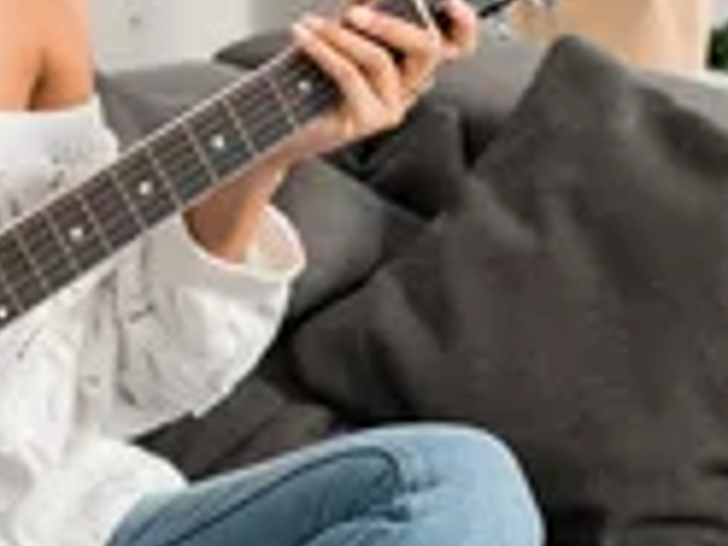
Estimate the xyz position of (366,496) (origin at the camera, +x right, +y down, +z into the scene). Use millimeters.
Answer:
(2, 127, 2743)

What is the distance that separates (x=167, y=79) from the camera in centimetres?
331

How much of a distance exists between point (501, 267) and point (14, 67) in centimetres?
51

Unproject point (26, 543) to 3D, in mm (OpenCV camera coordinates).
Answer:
(-192, 154, 2727)

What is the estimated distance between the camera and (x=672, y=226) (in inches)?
124

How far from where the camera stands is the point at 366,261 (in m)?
3.21

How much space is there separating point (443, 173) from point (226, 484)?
1.82 feet

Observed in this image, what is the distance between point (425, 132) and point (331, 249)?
0.17 metres

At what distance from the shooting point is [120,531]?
9.14 feet

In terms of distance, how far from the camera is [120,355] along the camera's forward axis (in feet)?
9.03

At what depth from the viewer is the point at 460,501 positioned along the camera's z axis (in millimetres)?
2730

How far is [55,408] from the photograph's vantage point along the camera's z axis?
2743 millimetres

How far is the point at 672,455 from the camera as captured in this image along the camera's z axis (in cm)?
305

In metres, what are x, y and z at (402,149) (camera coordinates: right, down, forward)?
(0.03, -0.09, 3.33)

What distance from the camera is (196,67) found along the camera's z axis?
3.34m
